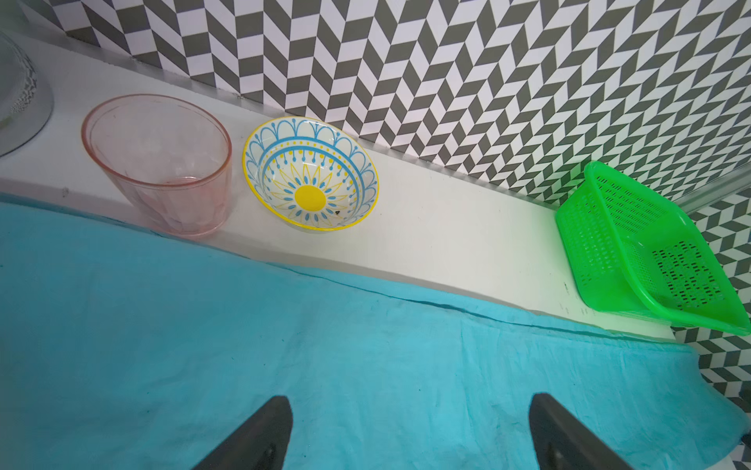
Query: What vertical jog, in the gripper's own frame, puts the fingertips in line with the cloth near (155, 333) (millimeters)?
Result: down by 56 mm
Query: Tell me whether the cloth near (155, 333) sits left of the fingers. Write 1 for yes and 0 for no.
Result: 1
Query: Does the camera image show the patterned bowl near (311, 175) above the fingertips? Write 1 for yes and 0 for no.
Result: 1
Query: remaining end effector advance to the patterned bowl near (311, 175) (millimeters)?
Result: 252 mm
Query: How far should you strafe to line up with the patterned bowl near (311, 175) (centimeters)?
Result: left by 9.3 cm
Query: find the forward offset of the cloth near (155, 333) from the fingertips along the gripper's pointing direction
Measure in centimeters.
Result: 8.6 cm
